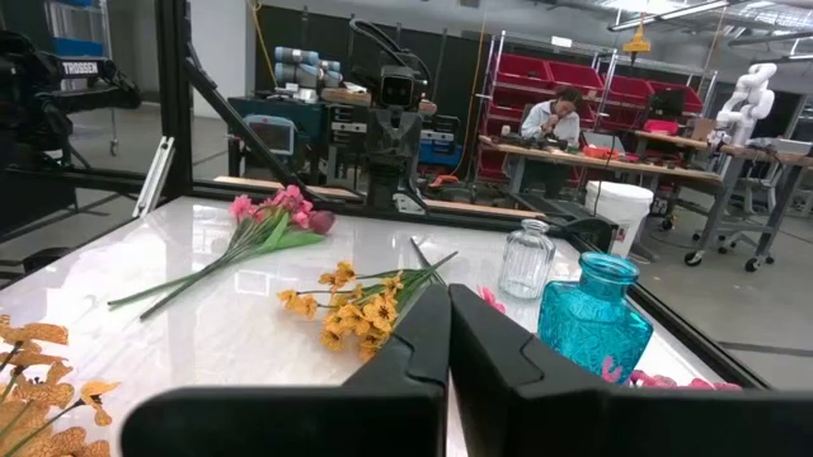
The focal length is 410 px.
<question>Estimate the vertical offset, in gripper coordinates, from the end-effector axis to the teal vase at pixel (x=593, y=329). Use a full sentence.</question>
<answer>The gripper's vertical error to the teal vase at pixel (x=593, y=329), expressed in its own frame, is 12.3 cm down.</answer>
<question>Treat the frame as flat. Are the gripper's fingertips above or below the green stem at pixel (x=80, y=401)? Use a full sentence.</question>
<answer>In the frame, the gripper's fingertips are above the green stem at pixel (x=80, y=401).</answer>
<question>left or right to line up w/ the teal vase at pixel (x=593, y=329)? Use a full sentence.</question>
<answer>With respect to the fingers, the teal vase at pixel (x=593, y=329) is located on the right.</answer>
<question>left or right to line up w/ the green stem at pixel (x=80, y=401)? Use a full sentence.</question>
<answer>With respect to the fingers, the green stem at pixel (x=80, y=401) is located on the left.</answer>
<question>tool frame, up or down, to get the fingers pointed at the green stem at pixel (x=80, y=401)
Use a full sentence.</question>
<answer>In the tool frame, pointing straight at the green stem at pixel (x=80, y=401) requires the gripper to move down.</answer>
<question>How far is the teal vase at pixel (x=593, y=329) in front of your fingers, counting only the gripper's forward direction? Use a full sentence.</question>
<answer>The forward offset of the teal vase at pixel (x=593, y=329) from the gripper's fingertips along the gripper's axis is 16.8 cm.</answer>
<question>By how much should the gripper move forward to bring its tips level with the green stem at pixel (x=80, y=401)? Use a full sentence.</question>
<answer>In the pointing direction, the distance still to close between the jaws and the green stem at pixel (x=80, y=401) is 12.2 cm.</answer>
